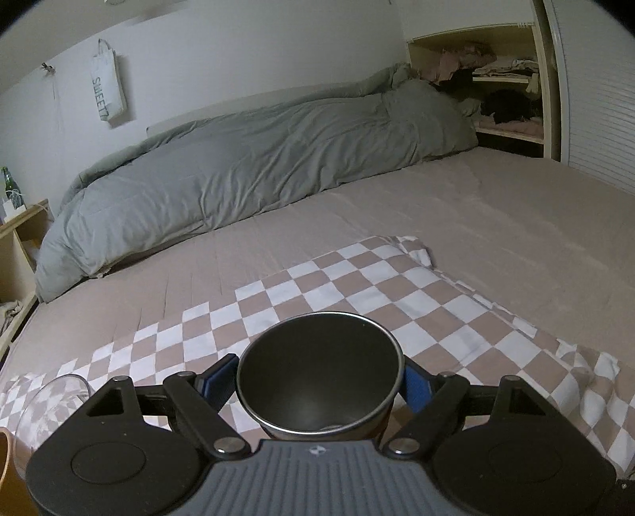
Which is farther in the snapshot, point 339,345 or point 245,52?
point 245,52

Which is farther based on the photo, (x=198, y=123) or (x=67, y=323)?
(x=198, y=123)

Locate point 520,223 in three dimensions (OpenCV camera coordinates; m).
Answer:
(0.476, -0.154, 0.560)

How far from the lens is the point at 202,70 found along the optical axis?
0.935m

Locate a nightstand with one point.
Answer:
(20, 226)

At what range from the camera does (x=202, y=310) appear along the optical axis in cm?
38.1

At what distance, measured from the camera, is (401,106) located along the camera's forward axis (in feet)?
3.666

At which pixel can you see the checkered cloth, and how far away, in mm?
(357, 278), 374 mm

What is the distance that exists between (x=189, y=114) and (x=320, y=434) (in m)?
1.327

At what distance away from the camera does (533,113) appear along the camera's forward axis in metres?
0.893

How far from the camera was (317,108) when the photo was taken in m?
1.050

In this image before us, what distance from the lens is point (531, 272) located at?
425 mm

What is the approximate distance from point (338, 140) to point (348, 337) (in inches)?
39.57

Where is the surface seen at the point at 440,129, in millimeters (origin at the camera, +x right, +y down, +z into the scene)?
(521, -668, 1035)

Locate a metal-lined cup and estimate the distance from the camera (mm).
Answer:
(317, 381), 170 mm

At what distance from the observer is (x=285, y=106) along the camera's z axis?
1.067 metres

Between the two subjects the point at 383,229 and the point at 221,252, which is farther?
the point at 221,252

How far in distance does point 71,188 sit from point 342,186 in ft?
3.553

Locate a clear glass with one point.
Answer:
(52, 401)

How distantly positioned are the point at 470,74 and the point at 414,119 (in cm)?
51.0

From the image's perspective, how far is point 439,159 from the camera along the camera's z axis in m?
1.058

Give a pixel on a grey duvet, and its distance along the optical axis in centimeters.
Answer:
[246, 167], 89.8 centimeters
